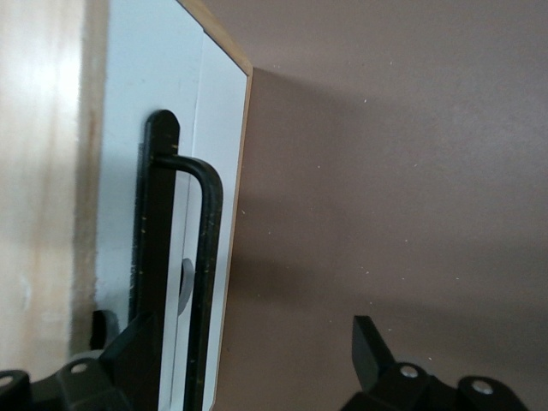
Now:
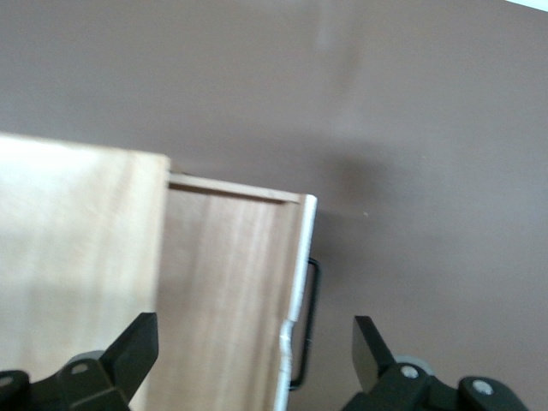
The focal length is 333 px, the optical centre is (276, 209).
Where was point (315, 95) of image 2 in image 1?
out of view
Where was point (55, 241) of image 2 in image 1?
out of view
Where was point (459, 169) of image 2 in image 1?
out of view
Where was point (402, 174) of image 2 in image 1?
out of view
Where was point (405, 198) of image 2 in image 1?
out of view
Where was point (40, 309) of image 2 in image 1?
out of view
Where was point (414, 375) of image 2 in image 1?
on the gripper
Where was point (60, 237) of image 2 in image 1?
out of view
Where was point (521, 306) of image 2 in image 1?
out of view
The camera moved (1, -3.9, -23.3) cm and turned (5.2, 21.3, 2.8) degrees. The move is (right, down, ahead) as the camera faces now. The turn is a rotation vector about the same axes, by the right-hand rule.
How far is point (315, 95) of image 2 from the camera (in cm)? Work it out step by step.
Match in image 1: out of view, so can't triangulate
Depth ≈ 55.6 cm
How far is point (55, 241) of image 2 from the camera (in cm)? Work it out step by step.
Match in image 1: out of view, so can't triangulate
Depth ≈ 29.4 cm
